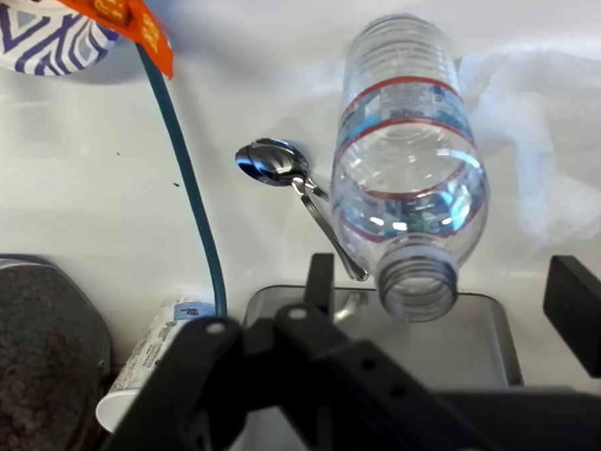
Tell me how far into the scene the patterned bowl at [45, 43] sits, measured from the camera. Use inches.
11.6 in

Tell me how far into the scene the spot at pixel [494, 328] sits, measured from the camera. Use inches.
16.0 in

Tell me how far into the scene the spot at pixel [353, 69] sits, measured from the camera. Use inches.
9.9 in

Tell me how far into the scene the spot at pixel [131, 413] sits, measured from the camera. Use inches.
3.6 in

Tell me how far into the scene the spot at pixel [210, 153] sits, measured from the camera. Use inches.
14.3 in

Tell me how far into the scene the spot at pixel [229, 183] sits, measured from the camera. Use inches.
15.0 in

